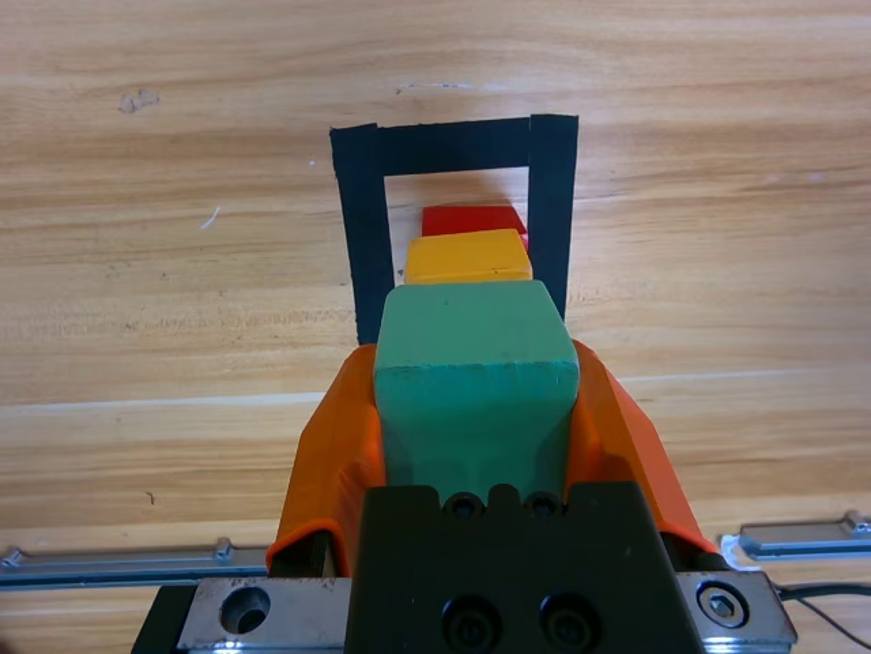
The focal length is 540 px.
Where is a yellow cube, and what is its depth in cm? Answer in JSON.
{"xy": [466, 258], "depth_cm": 17.1}
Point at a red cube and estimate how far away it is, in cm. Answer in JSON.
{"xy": [472, 220], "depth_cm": 23.3}
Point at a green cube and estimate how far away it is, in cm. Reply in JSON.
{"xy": [475, 369], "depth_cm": 11.0}
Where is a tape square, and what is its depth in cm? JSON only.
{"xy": [357, 220], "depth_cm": 23.9}
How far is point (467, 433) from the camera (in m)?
0.117
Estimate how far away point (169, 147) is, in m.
0.224
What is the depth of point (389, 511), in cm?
7.7
